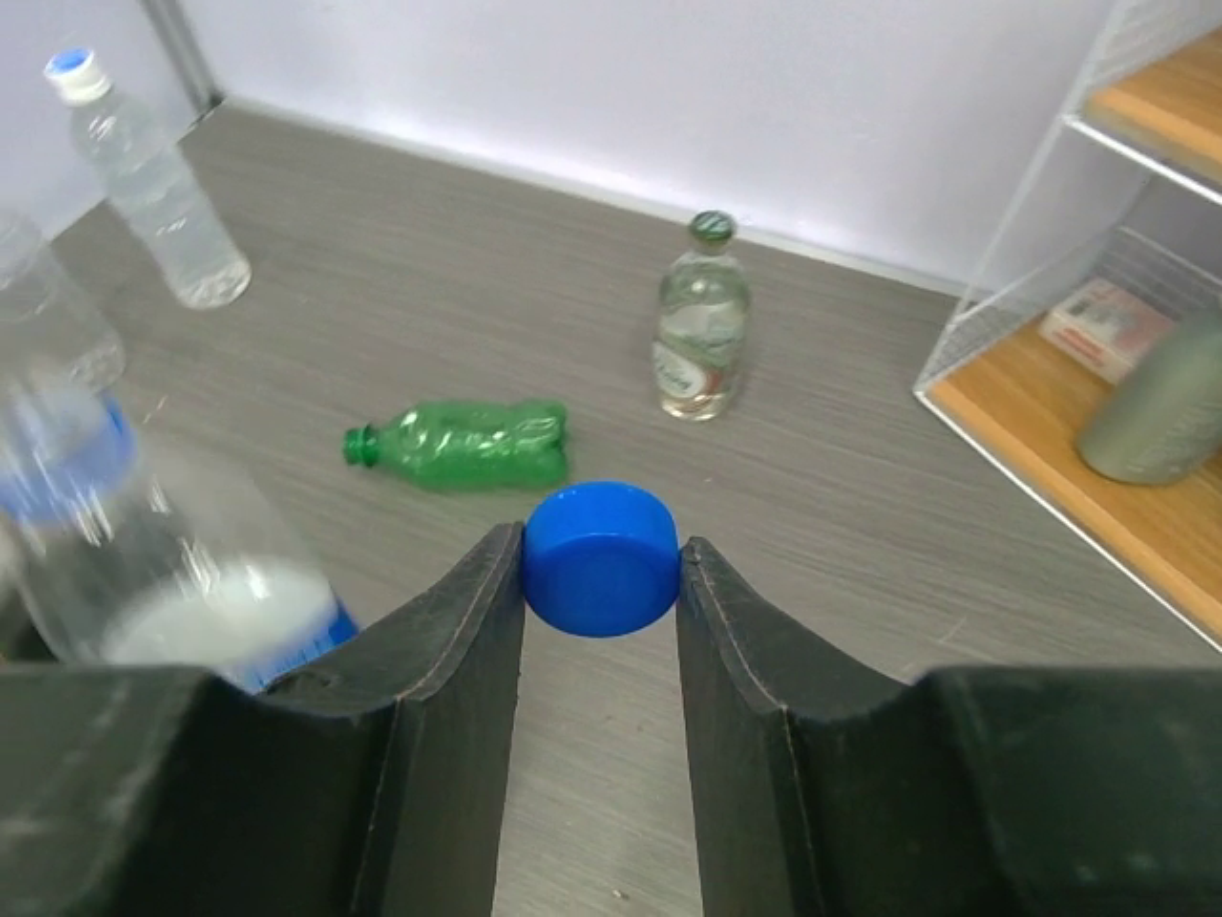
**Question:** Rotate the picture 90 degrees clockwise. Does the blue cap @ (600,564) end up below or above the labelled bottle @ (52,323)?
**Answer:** Below.

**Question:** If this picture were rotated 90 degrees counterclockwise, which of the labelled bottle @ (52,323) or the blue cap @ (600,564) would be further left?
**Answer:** The labelled bottle.

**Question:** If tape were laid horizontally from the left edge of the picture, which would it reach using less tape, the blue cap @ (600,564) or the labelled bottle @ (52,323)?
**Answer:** The labelled bottle.

